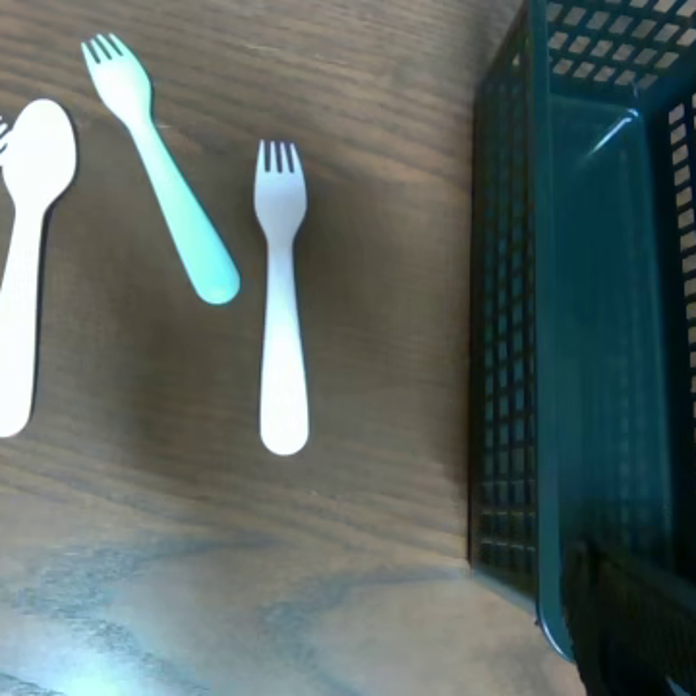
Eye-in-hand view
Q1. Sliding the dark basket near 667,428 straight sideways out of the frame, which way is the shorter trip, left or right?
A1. right

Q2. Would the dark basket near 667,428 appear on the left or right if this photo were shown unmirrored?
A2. right

